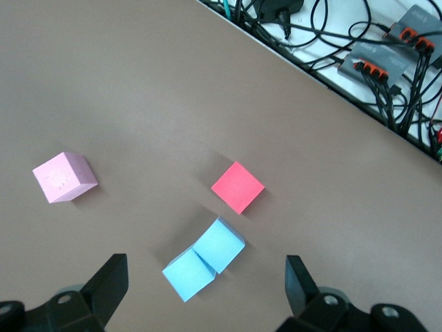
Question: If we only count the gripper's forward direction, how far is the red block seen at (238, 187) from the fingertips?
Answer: 25.9 cm.

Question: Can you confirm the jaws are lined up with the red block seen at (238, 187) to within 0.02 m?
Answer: No.

